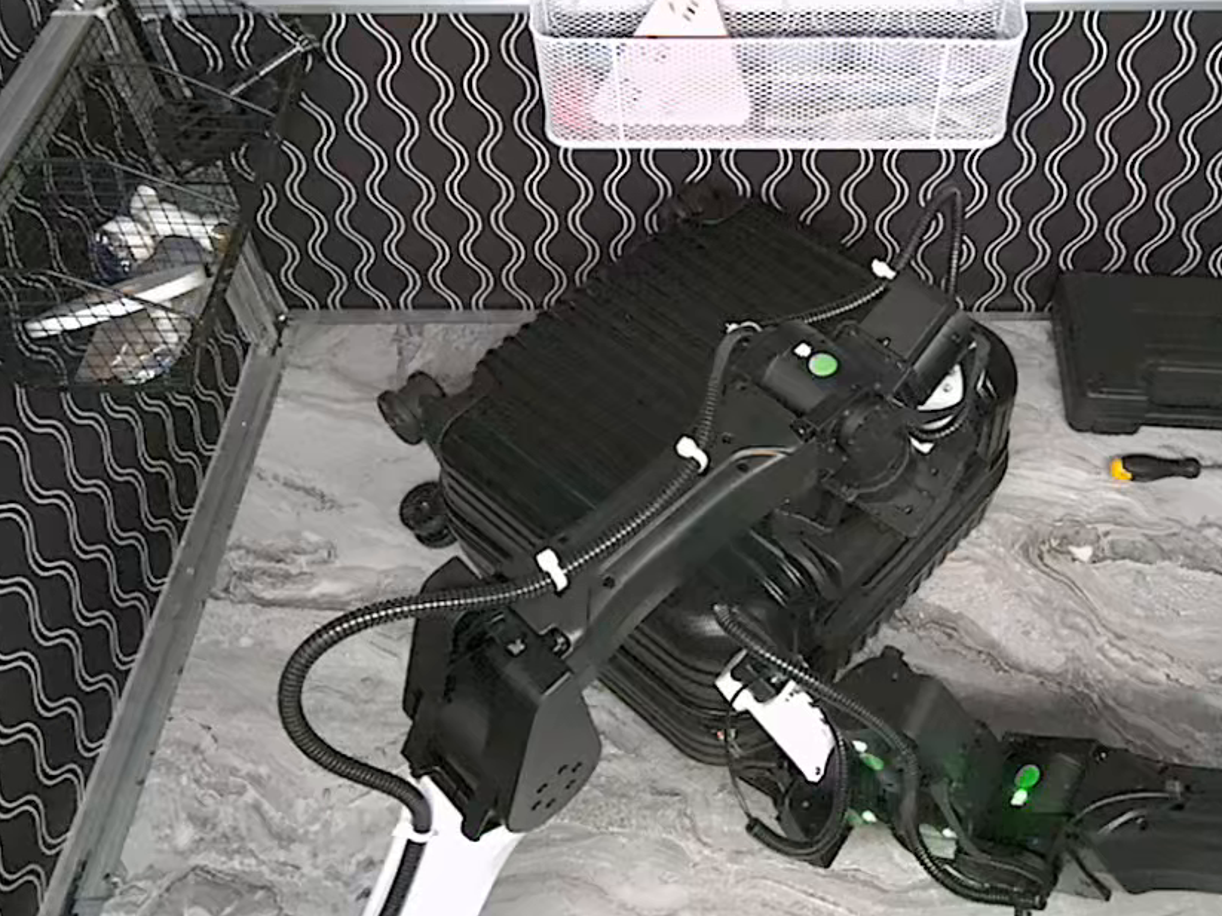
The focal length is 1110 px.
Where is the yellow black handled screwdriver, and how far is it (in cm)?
(1127, 466), 107.7 cm
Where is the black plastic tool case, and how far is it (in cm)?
(1203, 354), 112.6 cm
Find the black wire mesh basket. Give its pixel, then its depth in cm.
(101, 239), 85.5 cm
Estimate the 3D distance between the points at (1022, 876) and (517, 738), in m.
0.290
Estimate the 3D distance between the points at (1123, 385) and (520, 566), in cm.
74.6
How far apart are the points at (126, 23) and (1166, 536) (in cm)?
103.2
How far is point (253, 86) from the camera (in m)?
0.935
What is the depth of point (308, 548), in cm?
103.5
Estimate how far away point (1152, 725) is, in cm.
93.0
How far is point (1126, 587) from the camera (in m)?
1.018
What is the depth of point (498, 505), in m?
0.839
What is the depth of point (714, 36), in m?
0.911
